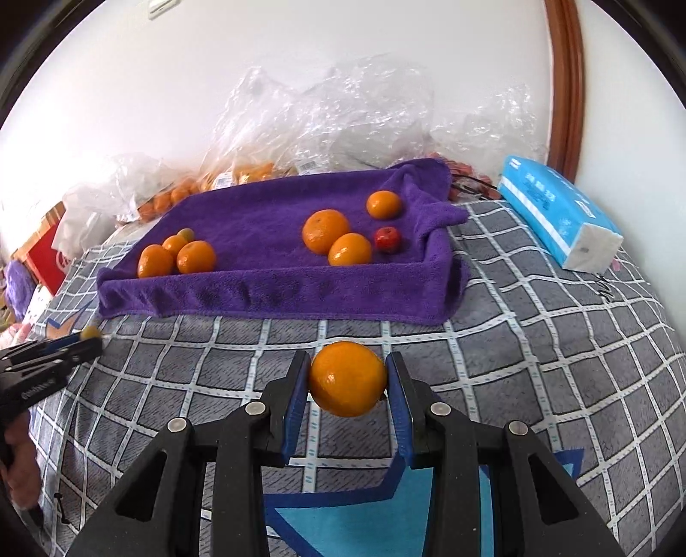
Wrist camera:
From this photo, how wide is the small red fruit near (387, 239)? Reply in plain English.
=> I'd put it at 0.9 inches.
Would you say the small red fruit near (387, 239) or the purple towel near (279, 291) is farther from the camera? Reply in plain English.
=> That would be the small red fruit.
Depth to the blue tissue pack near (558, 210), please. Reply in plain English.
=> It's 7.1 inches away.
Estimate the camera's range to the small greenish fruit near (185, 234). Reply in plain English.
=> Roughly 10.4 inches from the viewpoint.
